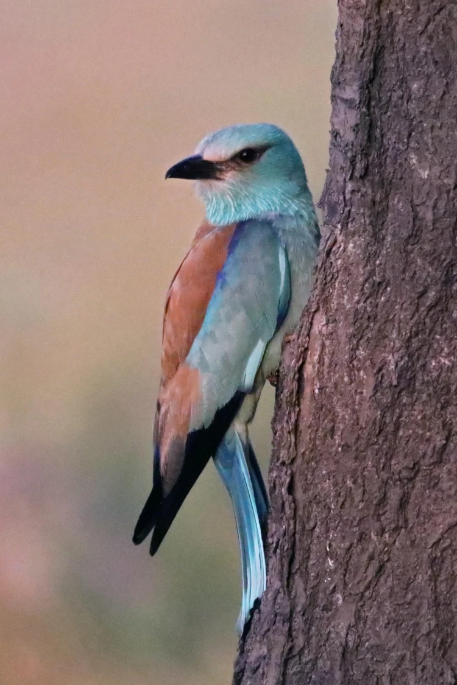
the depth at the european roller, in cm? Digits only.
60.4
Along whichever side is longest, how long is the european roller, in cm? Digits only.
28.0
